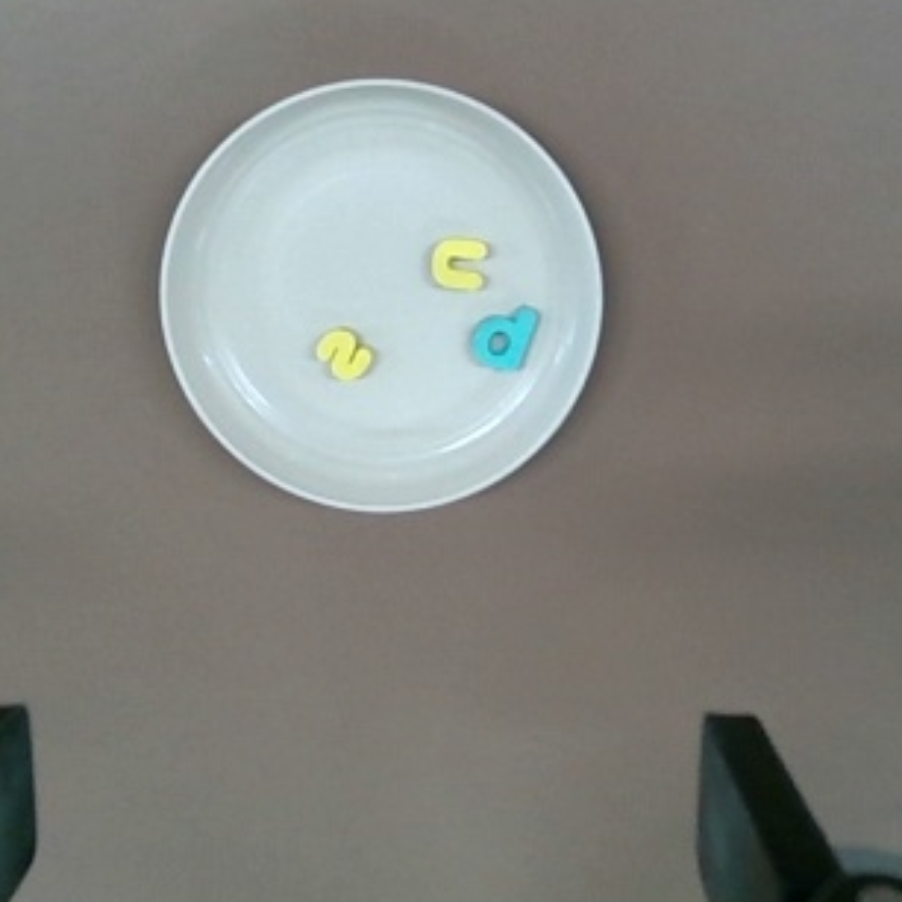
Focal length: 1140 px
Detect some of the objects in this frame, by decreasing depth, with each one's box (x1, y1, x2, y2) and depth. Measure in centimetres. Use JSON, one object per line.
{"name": "yellow letter", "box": [314, 329, 376, 382], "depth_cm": 53.4}
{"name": "blue letter d", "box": [470, 306, 541, 370], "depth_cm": 53.4}
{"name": "white plate", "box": [162, 79, 602, 511], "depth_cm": 53.1}
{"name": "yellow letter", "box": [429, 238, 491, 291], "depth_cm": 52.7}

